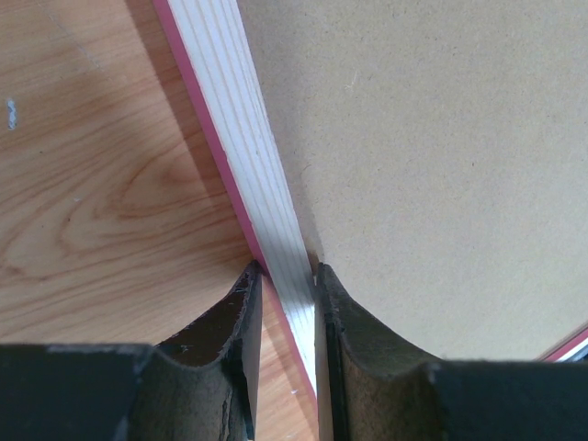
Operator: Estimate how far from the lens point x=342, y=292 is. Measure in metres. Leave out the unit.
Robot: 0.112
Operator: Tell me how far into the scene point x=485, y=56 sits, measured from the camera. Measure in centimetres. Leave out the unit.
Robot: 14.7
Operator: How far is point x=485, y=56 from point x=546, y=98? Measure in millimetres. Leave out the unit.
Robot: 50
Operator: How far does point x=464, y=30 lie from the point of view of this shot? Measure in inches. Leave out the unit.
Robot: 5.4
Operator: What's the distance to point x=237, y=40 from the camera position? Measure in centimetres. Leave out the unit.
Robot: 10.5
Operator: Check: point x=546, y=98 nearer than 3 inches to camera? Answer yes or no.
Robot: no
